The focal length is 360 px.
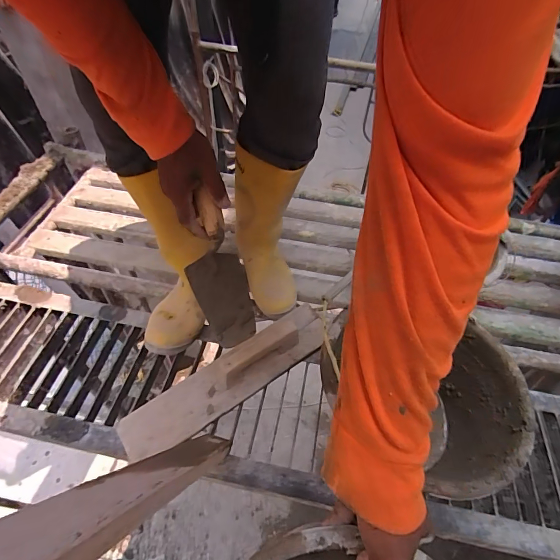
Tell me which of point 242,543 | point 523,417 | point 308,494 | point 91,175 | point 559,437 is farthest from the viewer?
point 242,543

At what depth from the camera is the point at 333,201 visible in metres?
1.089

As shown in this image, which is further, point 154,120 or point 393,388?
point 154,120

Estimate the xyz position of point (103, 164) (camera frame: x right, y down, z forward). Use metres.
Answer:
(-0.543, -0.355, 1.110)

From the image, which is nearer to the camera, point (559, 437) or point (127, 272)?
point (559, 437)

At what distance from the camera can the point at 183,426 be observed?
2.010 feet

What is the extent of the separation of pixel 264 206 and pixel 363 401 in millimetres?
502

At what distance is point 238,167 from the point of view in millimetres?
675

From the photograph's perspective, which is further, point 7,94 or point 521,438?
point 7,94

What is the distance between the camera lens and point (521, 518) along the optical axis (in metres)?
0.573

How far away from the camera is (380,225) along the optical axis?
0.851 feet

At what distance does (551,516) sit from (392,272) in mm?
618

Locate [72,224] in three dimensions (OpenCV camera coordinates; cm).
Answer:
(-54.9, -14.8, 95.5)

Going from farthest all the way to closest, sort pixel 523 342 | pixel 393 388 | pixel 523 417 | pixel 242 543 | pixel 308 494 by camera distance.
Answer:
pixel 242 543, pixel 523 342, pixel 308 494, pixel 523 417, pixel 393 388

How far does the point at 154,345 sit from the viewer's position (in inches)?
25.63

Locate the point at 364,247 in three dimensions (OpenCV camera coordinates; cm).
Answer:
(6.6, -2.6, 28.5)

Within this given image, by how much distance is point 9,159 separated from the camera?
4.783 ft

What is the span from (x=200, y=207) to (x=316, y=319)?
1.189 ft

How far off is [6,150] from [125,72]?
1424 mm

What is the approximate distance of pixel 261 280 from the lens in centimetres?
78.4

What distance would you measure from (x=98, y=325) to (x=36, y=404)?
175 millimetres

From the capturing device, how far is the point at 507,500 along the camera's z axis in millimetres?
590

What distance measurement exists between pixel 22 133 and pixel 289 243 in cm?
130.6
